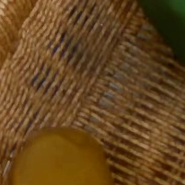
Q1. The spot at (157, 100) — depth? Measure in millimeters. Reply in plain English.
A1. The spot at (157, 100) appears at a camera distance of 299 millimeters.

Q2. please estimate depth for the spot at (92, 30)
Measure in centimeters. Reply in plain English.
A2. The spot at (92, 30) lies at roughly 30.6 centimeters from the camera.

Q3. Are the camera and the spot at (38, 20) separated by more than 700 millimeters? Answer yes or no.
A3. no

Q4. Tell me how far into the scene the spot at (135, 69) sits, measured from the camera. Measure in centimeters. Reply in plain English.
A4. The distance from the camera to the spot at (135, 69) is 30.7 centimeters.

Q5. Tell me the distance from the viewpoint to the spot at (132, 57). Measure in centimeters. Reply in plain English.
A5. The spot at (132, 57) sits 30.9 centimeters from the camera.

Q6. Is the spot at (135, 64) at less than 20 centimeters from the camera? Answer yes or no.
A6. no

